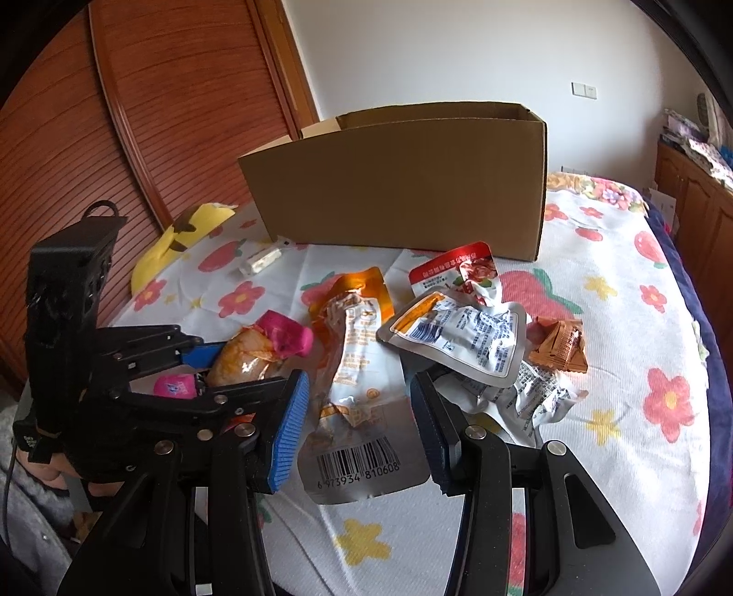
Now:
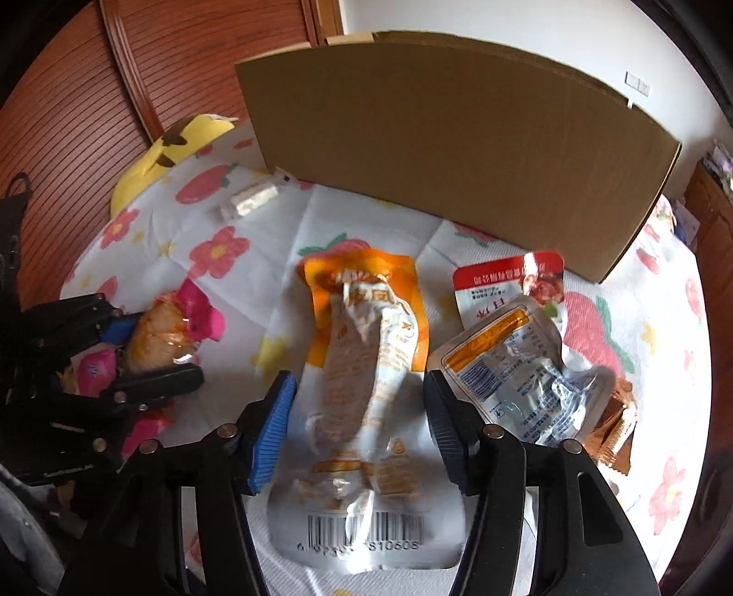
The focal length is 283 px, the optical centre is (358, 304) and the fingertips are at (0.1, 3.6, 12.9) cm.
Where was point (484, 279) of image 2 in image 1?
[429, 272]
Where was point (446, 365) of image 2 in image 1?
[395, 330]
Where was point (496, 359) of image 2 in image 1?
[433, 316]
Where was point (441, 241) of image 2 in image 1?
[401, 262]
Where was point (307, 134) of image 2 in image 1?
[298, 207]
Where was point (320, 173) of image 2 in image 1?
[311, 234]
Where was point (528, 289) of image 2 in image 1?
[466, 273]
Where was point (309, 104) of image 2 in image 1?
[297, 185]
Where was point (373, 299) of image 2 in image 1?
[343, 306]
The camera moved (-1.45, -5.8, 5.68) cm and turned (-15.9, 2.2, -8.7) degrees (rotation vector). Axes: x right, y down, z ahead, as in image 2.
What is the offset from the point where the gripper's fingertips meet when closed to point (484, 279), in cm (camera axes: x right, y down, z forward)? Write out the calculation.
Same point in image 1: (429, 272)
Lens distortion: small
Corrected for the turn = (429, 272) rotated by (15.9, -2.2, 8.7) degrees = (432, 200)
Disparity in y = 200 - 279 = -79 px
Pixels from centre = 200 - 304 = -104 px
Depth = (focal length * move down - pixels from centre * move ahead) / disparity = (283 * (-5.8) - (-104) * 5.68) / (-79) = (-1641.4 - (-590.72)) / (-79) = -1050.68 / (-79) = 13.3 cm
Right of the camera ~ 6.3 cm
Down from the camera ~ -1.2 cm
From the fingertips = (right, down, depth) - fingertips = (6.3, -1.2, 13.3) - (0.1, 3.6, 12.9) = (6.2, -4.8, 0.4) cm
Between the fingers? no
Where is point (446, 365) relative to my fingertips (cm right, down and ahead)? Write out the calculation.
Same point in image 1: (395, 330)
Lens distortion: small
Corrected for the turn = (395, 330) rotated by (15.9, -2.2, 8.7) degrees = (386, 256)
Disparity in y = 256 - 365 = -109 px
Pixels from centre = 256 - 304 = -48 px
Depth = (focal length * move down - pixels from centre * move ahead) / disparity = (283 * (-5.8) - (-48) * 5.68) / (-109) = (-1641.4 - (-272.64)) / (-109) = -1368.76 / (-109) = 12.6 cm
Right of the camera ~ 4.1 cm
Down from the camera ~ 2.9 cm
From the fingertips = (right, down, depth) - fingertips = (4.1, 2.9, 12.6) - (0.1, 3.6, 12.9) = (4.0, -0.7, -0.3) cm
Between the fingers? maybe
